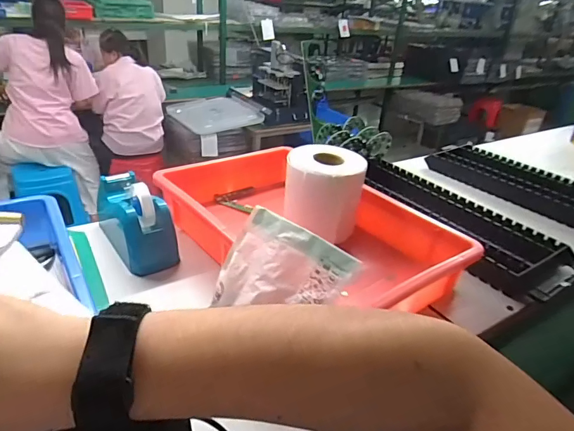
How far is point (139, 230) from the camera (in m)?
0.484
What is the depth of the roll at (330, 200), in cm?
56.2
